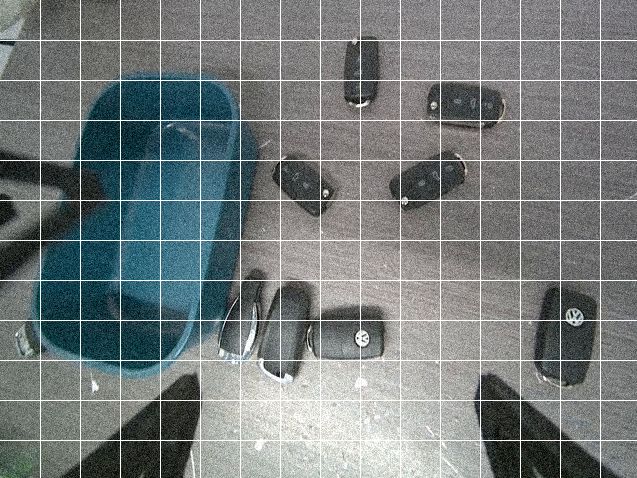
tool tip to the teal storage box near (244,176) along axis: 197 mm
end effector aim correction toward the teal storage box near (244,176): 100 mm to the left; 5 mm up
